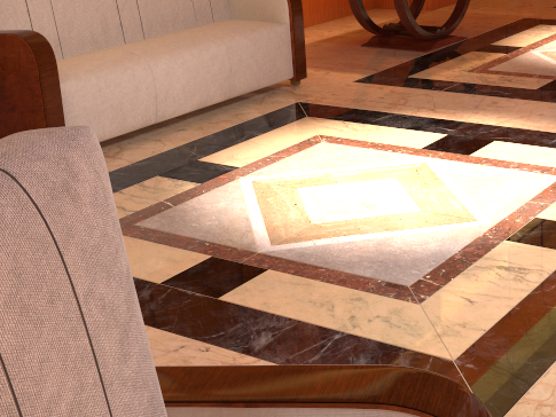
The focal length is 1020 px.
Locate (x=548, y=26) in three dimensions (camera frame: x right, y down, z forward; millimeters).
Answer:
(1908, -1280, 6967)

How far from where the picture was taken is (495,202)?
3682mm

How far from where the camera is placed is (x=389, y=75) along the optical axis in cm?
582

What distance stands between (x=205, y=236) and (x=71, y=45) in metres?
1.74

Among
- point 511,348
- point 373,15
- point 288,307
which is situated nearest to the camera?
point 511,348

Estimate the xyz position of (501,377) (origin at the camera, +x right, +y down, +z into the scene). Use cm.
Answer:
(55, 42, 251)

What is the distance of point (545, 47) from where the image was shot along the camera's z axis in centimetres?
629

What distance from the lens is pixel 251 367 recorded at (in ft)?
4.75

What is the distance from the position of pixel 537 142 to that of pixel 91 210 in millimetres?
3421

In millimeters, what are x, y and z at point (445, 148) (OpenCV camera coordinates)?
(726, -260, 4366)

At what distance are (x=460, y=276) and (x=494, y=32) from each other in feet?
13.7

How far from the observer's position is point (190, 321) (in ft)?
9.71

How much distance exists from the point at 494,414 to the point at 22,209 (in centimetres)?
154

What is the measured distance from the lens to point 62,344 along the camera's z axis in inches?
43.9

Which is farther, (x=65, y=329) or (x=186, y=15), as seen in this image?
(x=186, y=15)

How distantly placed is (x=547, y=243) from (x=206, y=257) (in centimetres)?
112

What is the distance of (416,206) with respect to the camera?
3.70 meters

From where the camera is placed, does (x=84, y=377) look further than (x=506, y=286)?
No

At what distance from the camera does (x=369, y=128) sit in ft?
15.6

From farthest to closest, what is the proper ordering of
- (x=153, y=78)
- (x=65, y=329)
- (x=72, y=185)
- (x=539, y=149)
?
(x=153, y=78) > (x=539, y=149) > (x=72, y=185) > (x=65, y=329)

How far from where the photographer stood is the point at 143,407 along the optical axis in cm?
128

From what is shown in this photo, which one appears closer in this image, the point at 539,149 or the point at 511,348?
the point at 511,348

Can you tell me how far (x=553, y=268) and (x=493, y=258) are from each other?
199mm
